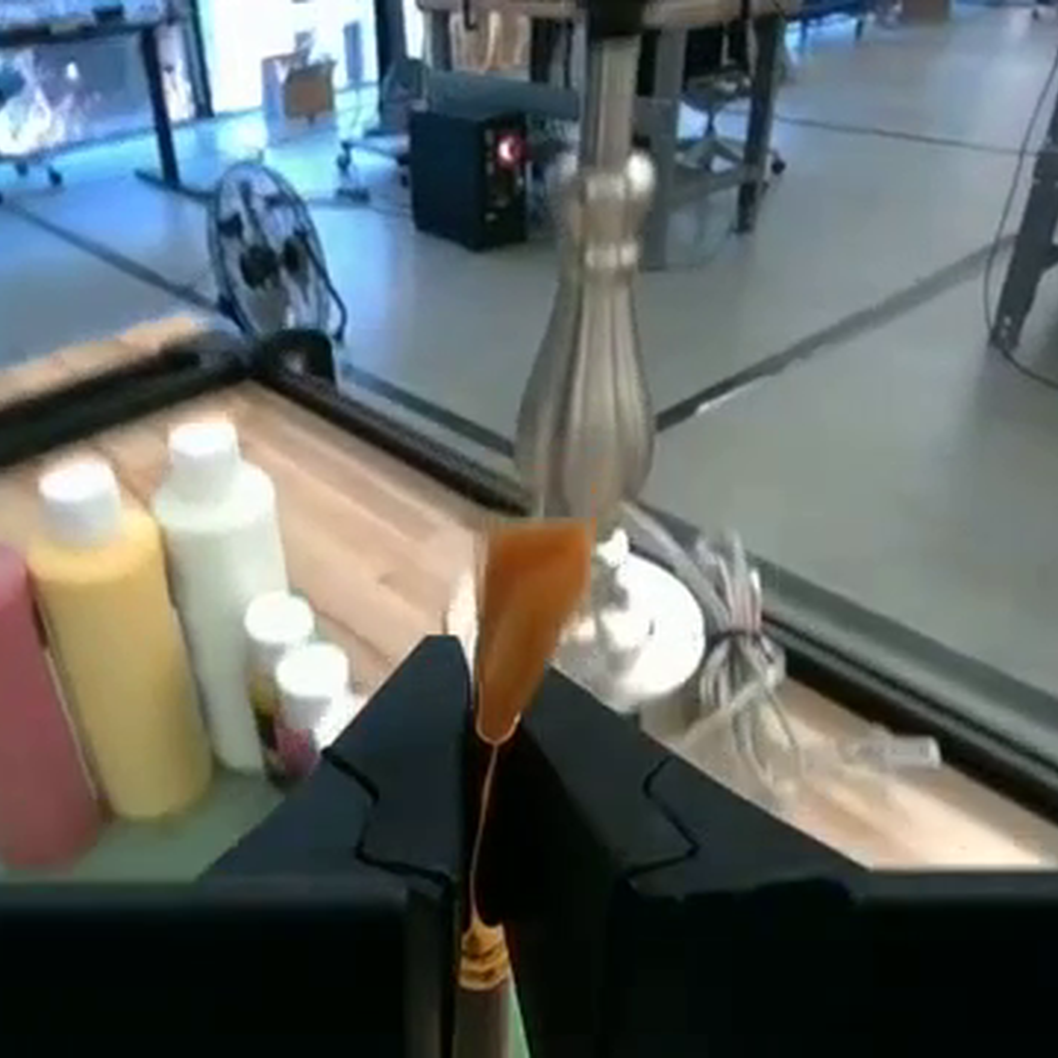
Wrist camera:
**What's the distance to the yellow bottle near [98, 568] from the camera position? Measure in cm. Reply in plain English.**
From the lens, the yellow bottle near [98, 568] is about 35 cm away.

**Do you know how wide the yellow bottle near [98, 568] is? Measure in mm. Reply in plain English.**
The estimated width of the yellow bottle near [98, 568] is 47 mm.

